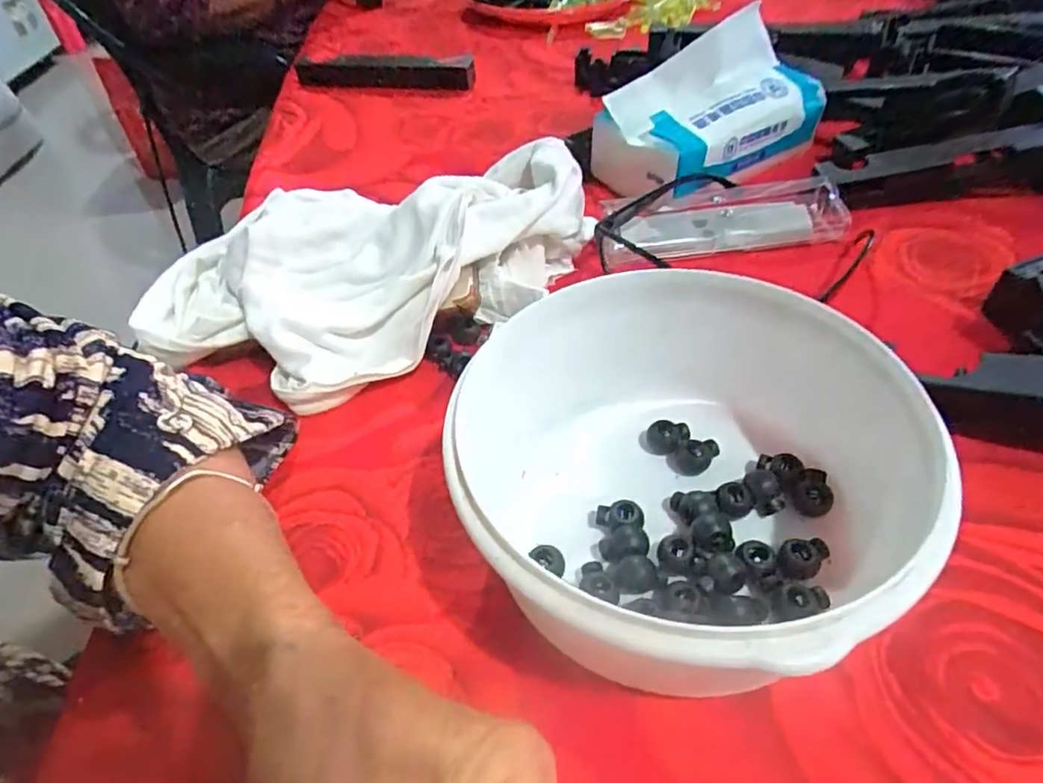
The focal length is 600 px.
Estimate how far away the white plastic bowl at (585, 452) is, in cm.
23.3
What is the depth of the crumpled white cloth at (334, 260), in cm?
38.3
